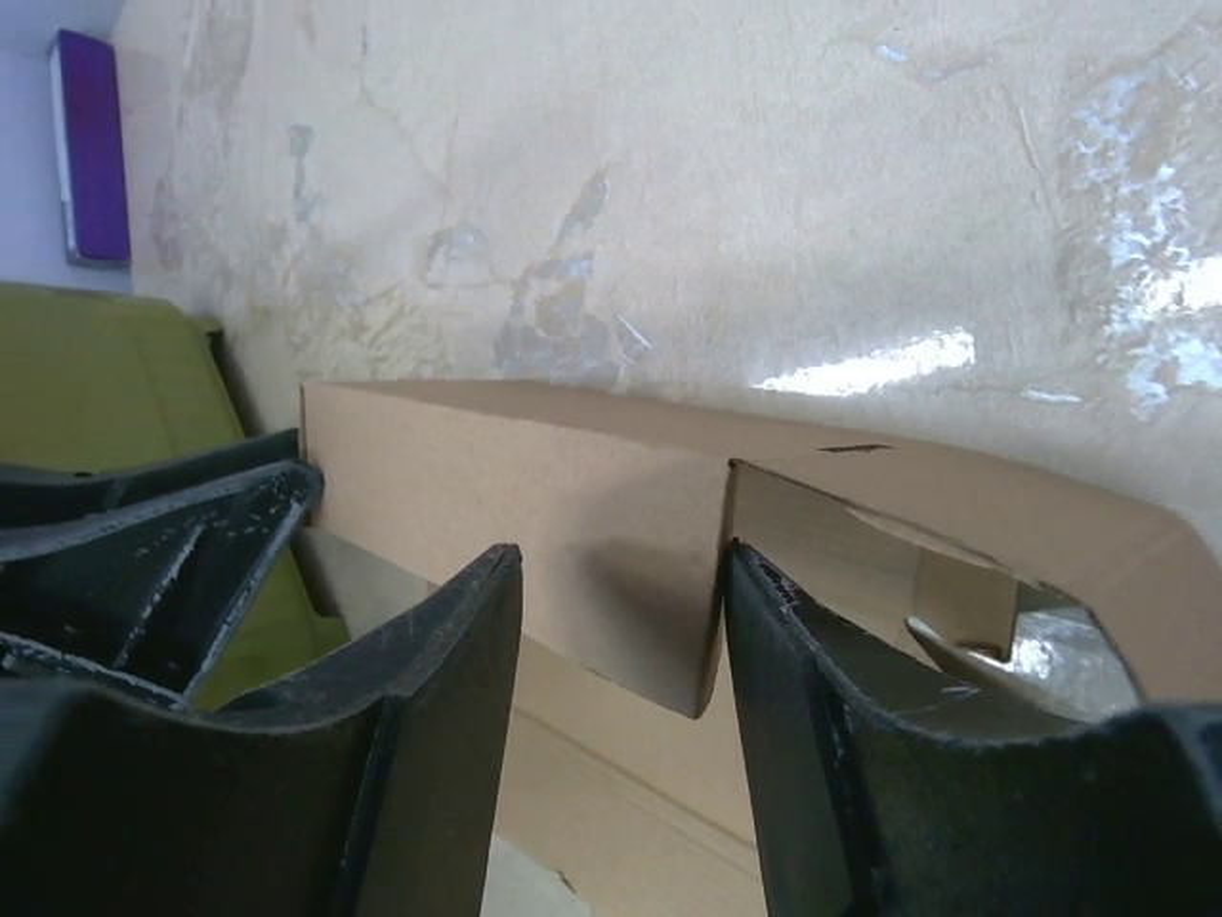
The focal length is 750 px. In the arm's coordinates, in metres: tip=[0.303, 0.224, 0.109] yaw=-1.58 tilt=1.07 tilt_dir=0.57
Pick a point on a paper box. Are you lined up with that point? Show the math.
Paper box: at (621, 495)
Spot straight below the gripper: (618, 560)
Gap right in the picture ≈ 0.002 m
Gap up in the picture ≈ 0.013 m
Picture right, in the arm's axes = (cos(yaw), sin(yaw)) = (cos(-1.58), sin(-1.58)) = (-0.009, -1.000)
Picture up, in the arm's axes = (-sin(yaw), cos(yaw)) = (1.000, -0.009)
Move = gap right × picture right + gap up × picture up = 0.002 × (-0.009, -1.000) + 0.013 × (1.000, -0.009) = (0.013, -0.002) m
Target = tip + move = (0.303, 0.224) + (0.013, -0.002) = (0.316, 0.222) m
Distance to move = √(0.013² + (-0.002)²) = 0.013 m
Lined up (within 0.02 m)? 0.013 < 0.02, so yes
